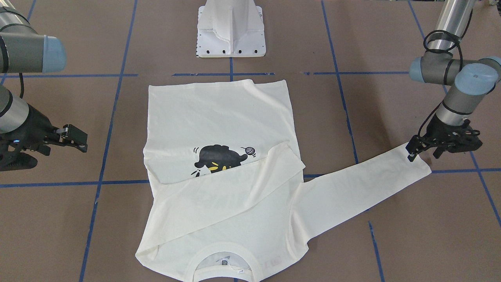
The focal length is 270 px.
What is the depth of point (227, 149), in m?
0.855
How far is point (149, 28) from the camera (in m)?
1.073
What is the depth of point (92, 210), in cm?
77.9
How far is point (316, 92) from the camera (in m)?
0.979
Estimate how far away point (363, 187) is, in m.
0.840
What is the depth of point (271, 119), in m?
0.924
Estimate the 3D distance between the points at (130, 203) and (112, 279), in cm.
19.9
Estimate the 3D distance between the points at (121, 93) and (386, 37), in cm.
106.1
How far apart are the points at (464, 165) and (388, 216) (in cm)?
33.2
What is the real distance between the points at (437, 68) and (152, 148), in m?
0.874
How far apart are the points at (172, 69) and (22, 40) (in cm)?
51.1
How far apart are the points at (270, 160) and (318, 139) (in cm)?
19.0
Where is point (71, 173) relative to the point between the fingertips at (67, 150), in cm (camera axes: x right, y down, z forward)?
-9.1, 7.4, 15.3
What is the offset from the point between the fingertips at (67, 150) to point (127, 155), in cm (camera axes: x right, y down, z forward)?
6.3, 2.2, 18.6
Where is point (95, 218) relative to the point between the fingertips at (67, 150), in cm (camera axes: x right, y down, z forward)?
0.9, 19.7, 10.4
